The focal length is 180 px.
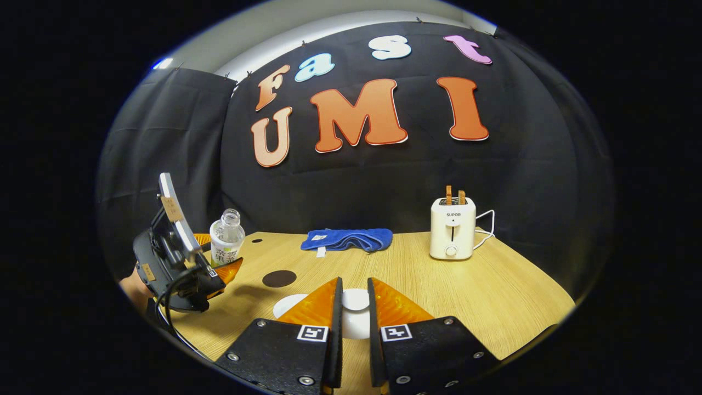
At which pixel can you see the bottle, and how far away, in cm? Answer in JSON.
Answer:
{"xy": [226, 240], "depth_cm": 20.8}

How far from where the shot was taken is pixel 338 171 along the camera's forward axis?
0.66m

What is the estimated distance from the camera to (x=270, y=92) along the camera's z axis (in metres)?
0.72

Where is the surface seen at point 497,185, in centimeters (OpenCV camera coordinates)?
(49.8, -6.4, 44.5)

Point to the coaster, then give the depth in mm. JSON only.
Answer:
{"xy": [279, 278], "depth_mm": 385}

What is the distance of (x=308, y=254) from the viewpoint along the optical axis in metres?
0.56

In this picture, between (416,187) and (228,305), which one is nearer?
(228,305)

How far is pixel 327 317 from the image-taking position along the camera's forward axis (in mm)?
85

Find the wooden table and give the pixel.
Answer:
(494, 285)

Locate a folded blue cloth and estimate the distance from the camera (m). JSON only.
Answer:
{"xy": [347, 240], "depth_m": 0.581}

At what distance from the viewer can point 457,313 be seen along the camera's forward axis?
189mm

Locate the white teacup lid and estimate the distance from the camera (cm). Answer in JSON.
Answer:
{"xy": [355, 300], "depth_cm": 11.3}

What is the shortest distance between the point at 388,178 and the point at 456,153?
0.845 feet

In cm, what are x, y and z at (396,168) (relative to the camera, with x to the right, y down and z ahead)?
(15.0, -13.2, 57.9)

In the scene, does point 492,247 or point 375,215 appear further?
point 375,215

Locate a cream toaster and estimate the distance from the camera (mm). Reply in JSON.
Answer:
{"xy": [452, 234], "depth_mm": 360}

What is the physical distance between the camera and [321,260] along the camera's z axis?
19.67 inches

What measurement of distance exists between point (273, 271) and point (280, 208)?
1.391 ft

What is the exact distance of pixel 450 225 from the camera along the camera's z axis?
356mm

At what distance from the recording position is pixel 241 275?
1.273ft

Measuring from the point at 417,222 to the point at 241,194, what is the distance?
928mm

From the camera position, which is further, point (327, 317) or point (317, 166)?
point (317, 166)

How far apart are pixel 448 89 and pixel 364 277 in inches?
27.98
